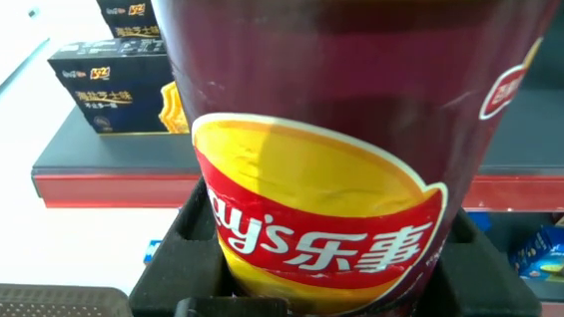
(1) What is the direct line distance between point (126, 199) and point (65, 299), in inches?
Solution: 4.0 in
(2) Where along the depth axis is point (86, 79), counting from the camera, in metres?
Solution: 0.306 m
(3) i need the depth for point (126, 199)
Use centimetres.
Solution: 33.8 cm
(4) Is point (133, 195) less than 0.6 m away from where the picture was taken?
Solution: yes
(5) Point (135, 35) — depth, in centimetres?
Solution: 40.2 cm
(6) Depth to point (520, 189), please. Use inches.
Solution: 11.9 in
